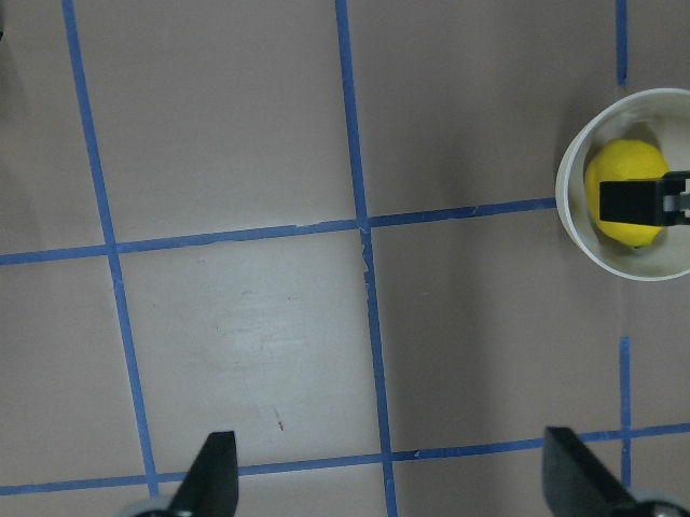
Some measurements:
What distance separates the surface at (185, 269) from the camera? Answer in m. around 0.476 meters
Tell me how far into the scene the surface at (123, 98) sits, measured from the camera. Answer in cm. around 45.2 centimeters
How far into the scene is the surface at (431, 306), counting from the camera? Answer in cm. around 48.1 centimeters
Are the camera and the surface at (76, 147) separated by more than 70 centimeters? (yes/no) no
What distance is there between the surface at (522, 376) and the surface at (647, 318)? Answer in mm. around 132 millimeters
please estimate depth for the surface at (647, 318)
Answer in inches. around 19.0 inches
